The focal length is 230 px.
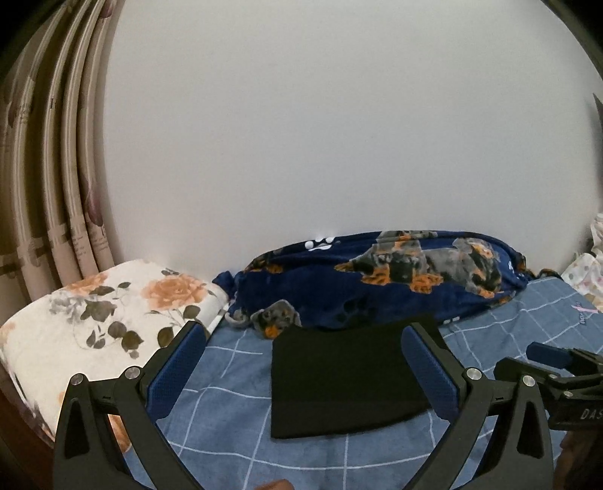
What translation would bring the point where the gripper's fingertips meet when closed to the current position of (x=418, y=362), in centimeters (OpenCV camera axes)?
(5.2, 1.3, -4.5)

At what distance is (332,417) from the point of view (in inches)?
10.65

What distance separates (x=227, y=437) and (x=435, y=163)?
0.730m

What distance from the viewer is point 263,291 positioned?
1.807 feet

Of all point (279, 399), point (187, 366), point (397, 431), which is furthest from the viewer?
point (279, 399)

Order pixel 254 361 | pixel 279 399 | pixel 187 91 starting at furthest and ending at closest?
1. pixel 187 91
2. pixel 254 361
3. pixel 279 399

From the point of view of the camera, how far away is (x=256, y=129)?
52.1cm

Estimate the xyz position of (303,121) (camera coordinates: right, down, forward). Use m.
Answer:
(0.004, -0.330, 0.506)

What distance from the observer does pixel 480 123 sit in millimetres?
439

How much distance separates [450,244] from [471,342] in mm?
252

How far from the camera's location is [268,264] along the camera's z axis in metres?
0.595

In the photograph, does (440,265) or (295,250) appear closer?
(440,265)

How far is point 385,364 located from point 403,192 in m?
0.417

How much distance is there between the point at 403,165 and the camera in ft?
1.699

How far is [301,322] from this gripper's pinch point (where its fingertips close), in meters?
0.342

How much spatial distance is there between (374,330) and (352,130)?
463 millimetres

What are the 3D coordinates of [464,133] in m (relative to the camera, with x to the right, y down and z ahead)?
(0.453, -0.339, 0.461)

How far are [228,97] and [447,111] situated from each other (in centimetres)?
59.5

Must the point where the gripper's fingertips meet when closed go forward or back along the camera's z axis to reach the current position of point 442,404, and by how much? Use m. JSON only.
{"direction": "back", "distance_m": 0.070}

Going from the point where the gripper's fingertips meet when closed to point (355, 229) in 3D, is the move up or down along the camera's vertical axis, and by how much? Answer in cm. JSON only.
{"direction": "up", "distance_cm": 10.1}

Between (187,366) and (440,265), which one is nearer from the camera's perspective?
(187,366)

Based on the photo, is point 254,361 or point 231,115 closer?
point 254,361

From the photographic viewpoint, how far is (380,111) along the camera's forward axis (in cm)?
47.6

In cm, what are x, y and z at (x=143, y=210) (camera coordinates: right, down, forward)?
(-51.8, -14.4, 61.9)

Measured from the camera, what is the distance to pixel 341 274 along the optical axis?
0.487m

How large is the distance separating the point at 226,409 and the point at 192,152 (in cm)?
61.8

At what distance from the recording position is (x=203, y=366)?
397mm
